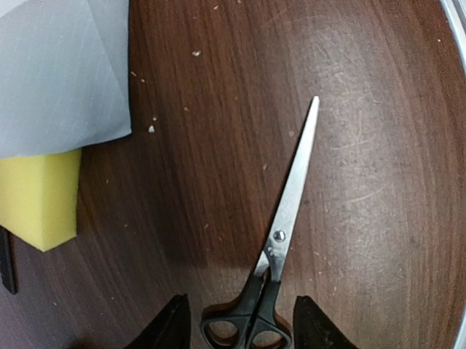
How far is the yellow sponge block from the fingertips, broken down into sideways, up-down and forward-back? Roughly is fine.

Left by 10 cm, up by 5 cm, forward by 2 cm

